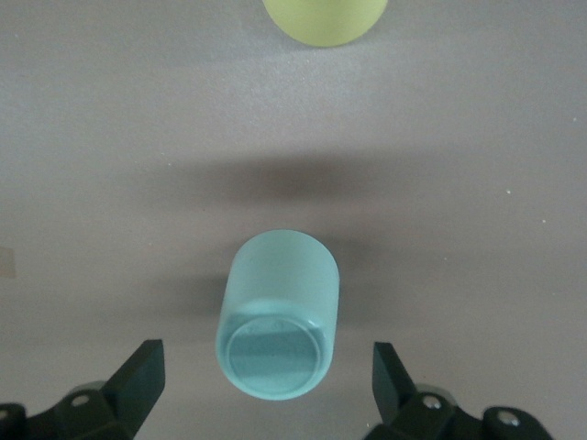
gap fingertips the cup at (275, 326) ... 1.2 centimeters
